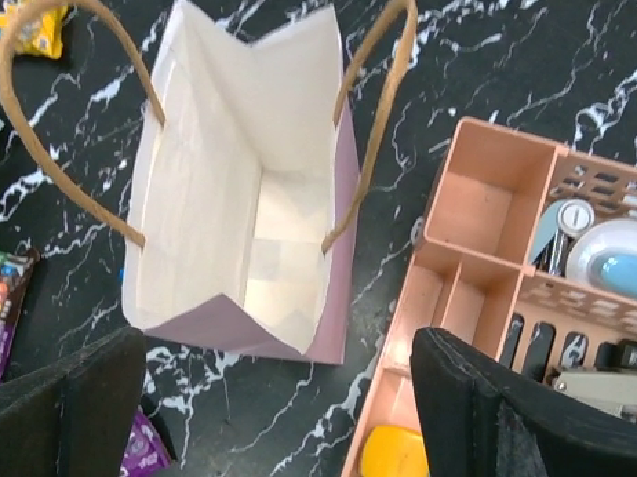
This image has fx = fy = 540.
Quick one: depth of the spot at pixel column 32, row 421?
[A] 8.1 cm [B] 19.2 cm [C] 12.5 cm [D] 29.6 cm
A
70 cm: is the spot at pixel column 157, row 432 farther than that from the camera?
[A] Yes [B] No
B
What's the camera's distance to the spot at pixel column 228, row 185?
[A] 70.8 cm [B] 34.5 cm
B
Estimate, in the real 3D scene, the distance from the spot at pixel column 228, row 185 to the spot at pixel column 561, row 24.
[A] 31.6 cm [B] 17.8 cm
A
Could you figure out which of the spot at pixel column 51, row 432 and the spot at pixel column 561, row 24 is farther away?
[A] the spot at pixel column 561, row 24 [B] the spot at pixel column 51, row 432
A
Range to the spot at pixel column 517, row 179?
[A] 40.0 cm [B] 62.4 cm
A
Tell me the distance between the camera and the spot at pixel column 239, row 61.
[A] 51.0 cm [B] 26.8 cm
B
